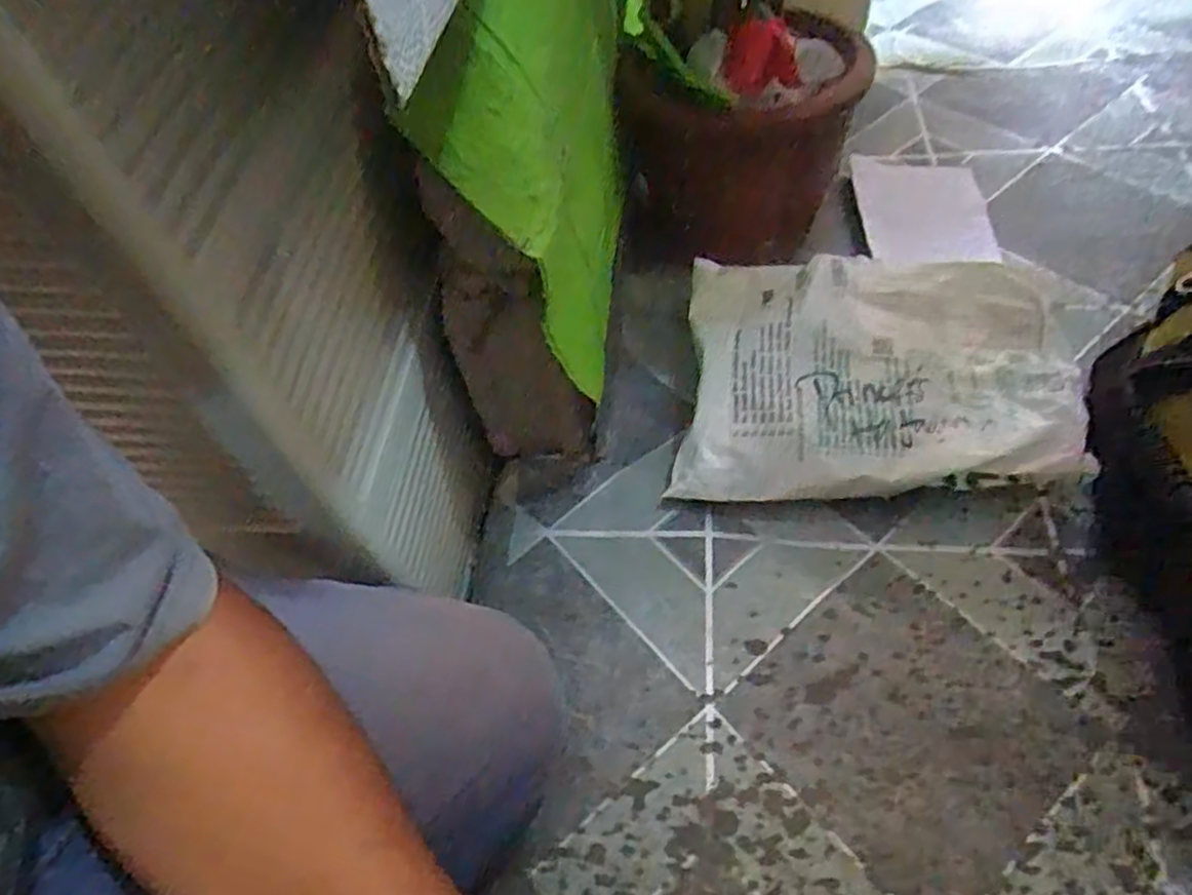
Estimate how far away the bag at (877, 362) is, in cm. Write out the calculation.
Edge pixels: (670, 475), (1093, 461)
Actual span ≈ 36.1 cm
Apparent span = √((1093 − 670)² + (475 − 461)²) = 423 px
Focal length ≈ 730 px
Depth = focal length × actual span / apparent span = 730 × 36.1 / 423 = 62.3 cm
